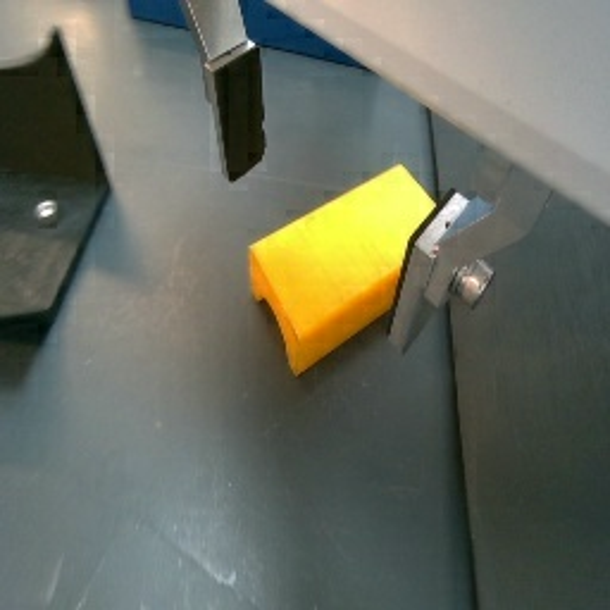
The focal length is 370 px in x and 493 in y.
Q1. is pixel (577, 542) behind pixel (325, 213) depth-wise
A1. No

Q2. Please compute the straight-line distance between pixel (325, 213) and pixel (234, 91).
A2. 67 millimeters

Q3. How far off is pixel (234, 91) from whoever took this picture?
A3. 152 millimeters

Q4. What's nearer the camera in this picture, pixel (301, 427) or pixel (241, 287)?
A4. Pixel (301, 427)

